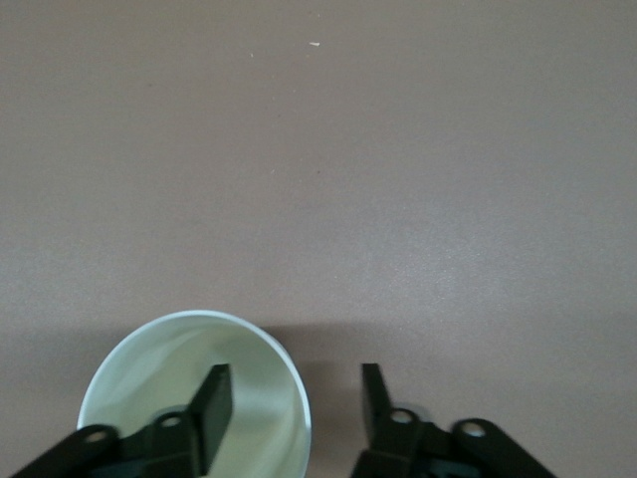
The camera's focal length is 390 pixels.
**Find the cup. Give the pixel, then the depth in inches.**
159,378, 6.5 inches

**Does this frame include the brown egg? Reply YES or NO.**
NO.

